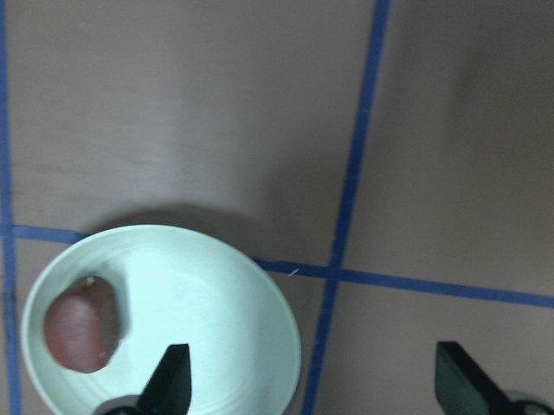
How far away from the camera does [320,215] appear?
0.954ft

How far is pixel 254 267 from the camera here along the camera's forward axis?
274 millimetres

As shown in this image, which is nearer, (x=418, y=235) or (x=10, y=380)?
(x=418, y=235)

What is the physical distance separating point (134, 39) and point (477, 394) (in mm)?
265

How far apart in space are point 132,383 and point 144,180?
0.168 metres

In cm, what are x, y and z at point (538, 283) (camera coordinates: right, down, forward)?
(19.8, 5.9, 30.6)

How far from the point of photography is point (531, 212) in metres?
0.291

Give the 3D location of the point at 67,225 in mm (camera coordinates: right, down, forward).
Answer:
(-155, 13, 291)

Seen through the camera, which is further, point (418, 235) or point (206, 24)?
point (418, 235)

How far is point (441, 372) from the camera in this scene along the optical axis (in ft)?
0.460

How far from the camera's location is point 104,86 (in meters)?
0.266

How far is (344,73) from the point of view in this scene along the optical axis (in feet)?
0.872

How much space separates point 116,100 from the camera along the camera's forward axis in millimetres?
269

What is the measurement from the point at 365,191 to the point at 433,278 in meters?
0.088

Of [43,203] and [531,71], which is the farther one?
[43,203]

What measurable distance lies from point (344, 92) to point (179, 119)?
0.113m

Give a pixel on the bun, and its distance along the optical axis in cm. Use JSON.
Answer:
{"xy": [79, 332], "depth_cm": 26.9}

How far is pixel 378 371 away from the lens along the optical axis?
1.067ft
